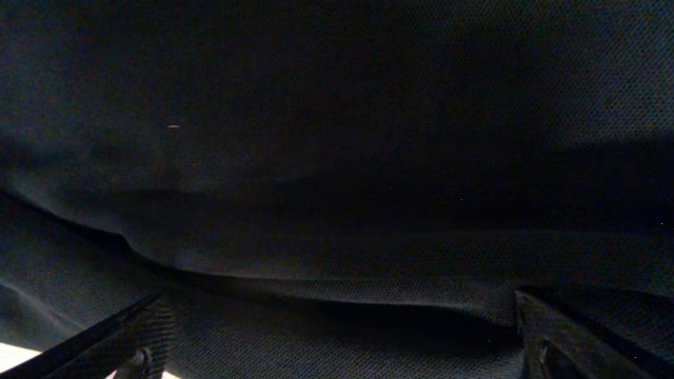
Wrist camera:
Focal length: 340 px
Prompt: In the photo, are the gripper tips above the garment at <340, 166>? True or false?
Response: false

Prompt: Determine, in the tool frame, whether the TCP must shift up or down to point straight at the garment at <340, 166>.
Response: up

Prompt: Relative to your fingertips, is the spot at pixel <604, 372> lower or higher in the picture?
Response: lower

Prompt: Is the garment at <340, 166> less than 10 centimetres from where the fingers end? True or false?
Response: true

